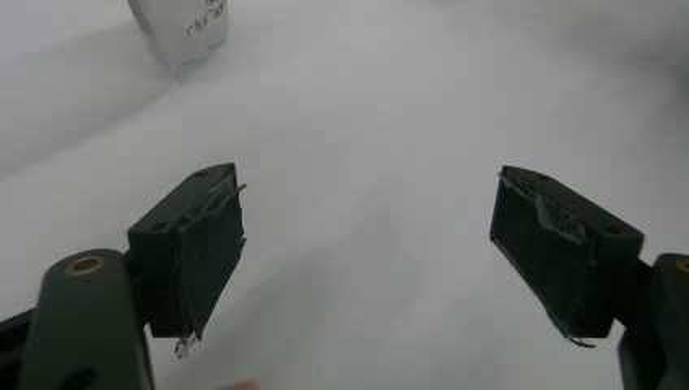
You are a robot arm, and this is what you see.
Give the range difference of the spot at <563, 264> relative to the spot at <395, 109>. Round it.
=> -12 centimeters.
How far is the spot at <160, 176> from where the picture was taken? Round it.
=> 15 centimeters.
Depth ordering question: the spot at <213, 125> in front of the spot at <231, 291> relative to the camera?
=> Nope.
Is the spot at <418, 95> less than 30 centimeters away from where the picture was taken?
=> Yep.
